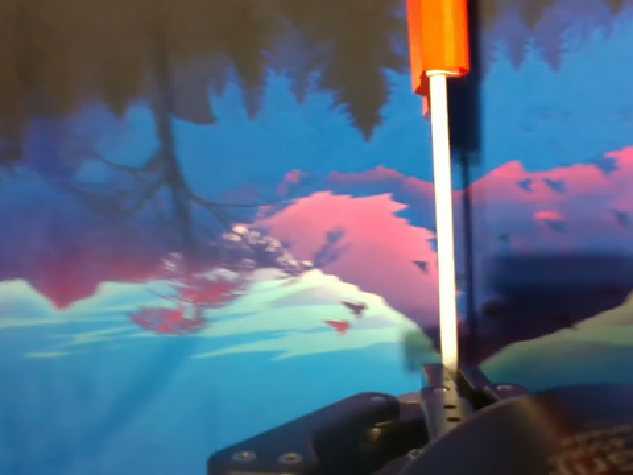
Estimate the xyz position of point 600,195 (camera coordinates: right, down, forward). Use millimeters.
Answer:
(197, -29, 404)

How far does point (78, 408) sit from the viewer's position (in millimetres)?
524

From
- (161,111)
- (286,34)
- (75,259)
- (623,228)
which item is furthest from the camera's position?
(75,259)

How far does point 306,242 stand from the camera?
1.495ft

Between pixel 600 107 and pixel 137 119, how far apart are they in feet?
1.112

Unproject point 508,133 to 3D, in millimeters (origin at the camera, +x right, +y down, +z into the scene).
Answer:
(134, -72, 410)

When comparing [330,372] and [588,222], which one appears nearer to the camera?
[588,222]

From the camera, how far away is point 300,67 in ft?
1.433

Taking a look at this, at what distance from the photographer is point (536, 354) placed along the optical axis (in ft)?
1.418

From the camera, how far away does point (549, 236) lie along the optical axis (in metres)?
0.416

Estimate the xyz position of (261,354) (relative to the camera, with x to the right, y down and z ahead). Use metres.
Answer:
(-0.043, 0.093, 0.478)

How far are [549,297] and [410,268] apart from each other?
10.2cm

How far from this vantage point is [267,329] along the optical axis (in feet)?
1.556

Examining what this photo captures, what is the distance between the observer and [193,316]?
0.487 metres

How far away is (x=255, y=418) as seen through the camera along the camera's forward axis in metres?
0.488

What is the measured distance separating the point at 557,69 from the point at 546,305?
6.52 inches

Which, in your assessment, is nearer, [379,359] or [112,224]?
[379,359]

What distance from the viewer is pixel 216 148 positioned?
46.1cm

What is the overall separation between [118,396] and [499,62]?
401 millimetres

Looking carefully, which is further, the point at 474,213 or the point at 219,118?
the point at 219,118

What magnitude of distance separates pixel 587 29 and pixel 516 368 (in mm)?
242

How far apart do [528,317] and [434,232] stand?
92 mm

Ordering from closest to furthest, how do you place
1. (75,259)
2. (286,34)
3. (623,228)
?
(623,228), (286,34), (75,259)
